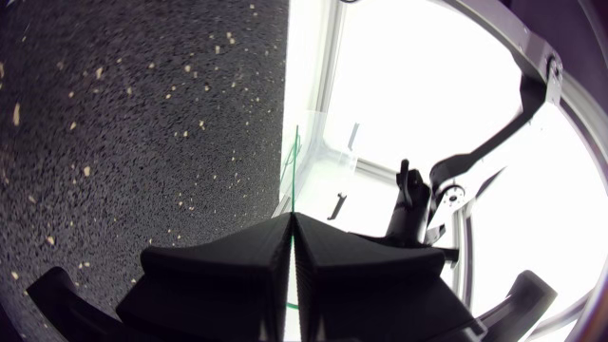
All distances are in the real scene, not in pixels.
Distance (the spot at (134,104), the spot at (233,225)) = 11.0 inches.
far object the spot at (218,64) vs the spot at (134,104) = The spot at (218,64).
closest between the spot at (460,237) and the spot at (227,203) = The spot at (227,203).
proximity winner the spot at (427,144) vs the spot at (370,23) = The spot at (370,23).
